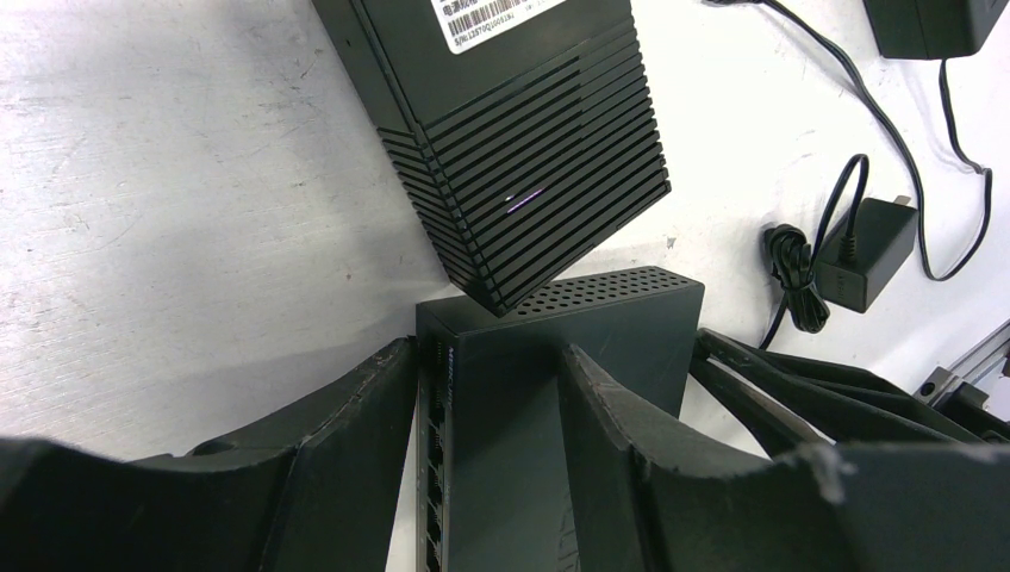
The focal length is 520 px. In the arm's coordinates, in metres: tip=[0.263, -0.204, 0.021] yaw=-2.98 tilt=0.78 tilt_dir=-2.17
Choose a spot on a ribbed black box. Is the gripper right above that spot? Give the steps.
Ribbed black box: at (513, 119)
Where the gripper would land: (484, 351)
Gap right in the picture ≈ 0.000 m
Gap up in the picture ≈ 0.064 m
Picture right, in the arm's axes = (cos(yaw), sin(yaw)) = (cos(-2.98), sin(-2.98)) = (-0.987, -0.161)
Picture up, in the arm's axes = (-sin(yaw), cos(yaw)) = (0.161, -0.987)
Move = gap right * picture right + gap up * picture up = 0.000 * (-0.987, -0.161) + 0.064 * (0.161, -0.987) = (0.010, -0.063) m
New position = tip + move = (0.263, -0.204) + (0.010, -0.063) = (0.273, -0.267) m
Distance to move = sqrt(0.010^2 + (-0.063)^2) = 0.064 m
Lined up (within 0.02 m)? 0.064 >= 0.02, so no
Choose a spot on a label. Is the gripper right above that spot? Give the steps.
Label: at (474, 30)
Where the gripper would land: (484, 351)
Gap right in the picture ≈ -0.009 m
Gap up in the picture ≈ 0.082 m
Picture right, in the arm's axes = (cos(yaw), sin(yaw)) = (cos(-2.98), sin(-2.98)) = (-0.987, -0.161)
Picture up, in the arm's axes = (-sin(yaw), cos(yaw)) = (0.161, -0.987)
Move = gap right * picture right + gap up * picture up = -0.009 * (-0.987, -0.161) + 0.082 * (0.161, -0.987) = (0.022, -0.079) m
New position = tip + move = (0.263, -0.204) + (0.022, -0.079) = (0.285, -0.283) m
Distance to move = sqrt(0.022^2 + (-0.079)^2) = 0.082 m
Lined up (within 0.02 m)? 0.082 >= 0.02, so no
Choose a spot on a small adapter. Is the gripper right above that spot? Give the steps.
Small adapter: at (856, 265)
Where the gripper would land: (484, 351)
Gap right in the picture ≈ 0.203 m
Gap up in the picture ≈ -0.005 m (measured parallel to the ground, though from here the point appears above the landing spot)
Picture right, in the arm's axes = (cos(yaw), sin(yaw)) = (cos(-2.98), sin(-2.98)) = (-0.987, -0.161)
Picture up, in the arm's axes = (-sin(yaw), cos(yaw)) = (0.161, -0.987)
Move = gap right * picture right + gap up * picture up = 0.203 * (-0.987, -0.161) + (-0.005) * (0.161, -0.987) = (-0.201, -0.028) m
New position = tip + move = (0.263, -0.204) + (-0.201, -0.028) = (0.062, -0.232) m
Distance to move = sqrt((-0.201)^2 + (-0.028)^2) = 0.203 m
Lined up (within 0.02 m)? 0.203 >= 0.02, so no
